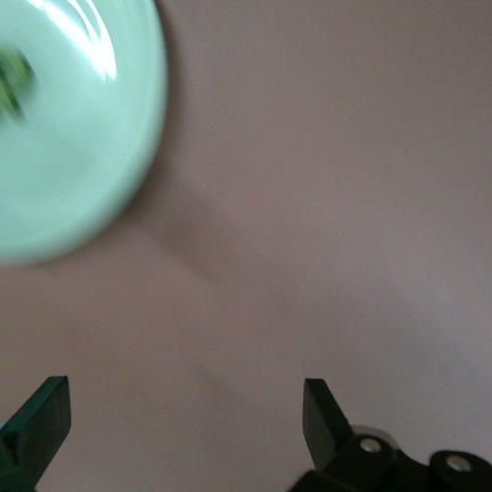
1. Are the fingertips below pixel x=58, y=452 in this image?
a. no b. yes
a.
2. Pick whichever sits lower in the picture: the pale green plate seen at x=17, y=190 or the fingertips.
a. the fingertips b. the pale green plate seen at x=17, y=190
a.
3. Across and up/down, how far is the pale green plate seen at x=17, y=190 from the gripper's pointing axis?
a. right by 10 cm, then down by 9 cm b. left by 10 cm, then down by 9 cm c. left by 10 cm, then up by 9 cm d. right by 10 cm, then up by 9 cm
c.
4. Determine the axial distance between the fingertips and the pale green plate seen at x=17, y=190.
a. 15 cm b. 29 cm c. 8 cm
c.
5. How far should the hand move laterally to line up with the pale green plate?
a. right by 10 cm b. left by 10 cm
b.
